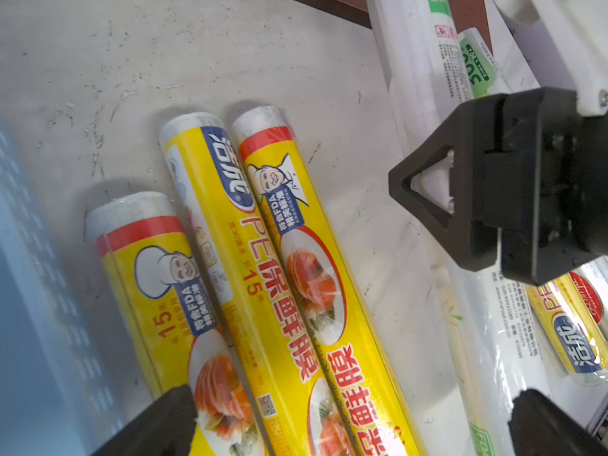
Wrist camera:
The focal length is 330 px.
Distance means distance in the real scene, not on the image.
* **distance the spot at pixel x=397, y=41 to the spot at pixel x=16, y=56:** 9.2 inches
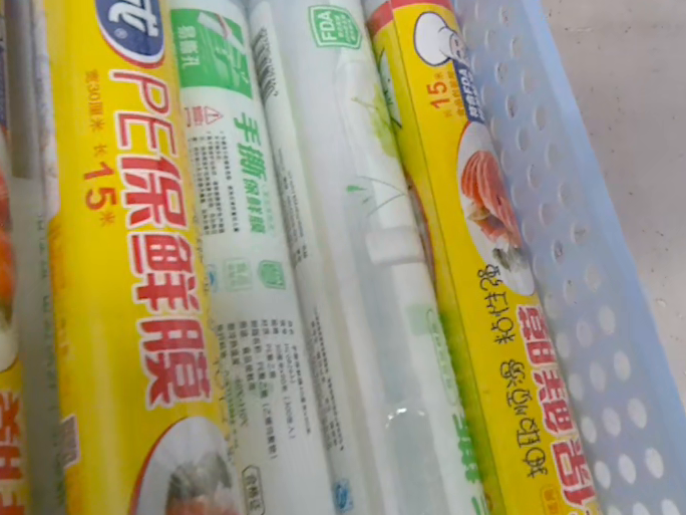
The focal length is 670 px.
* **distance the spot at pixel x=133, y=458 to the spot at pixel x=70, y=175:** 2.9 inches
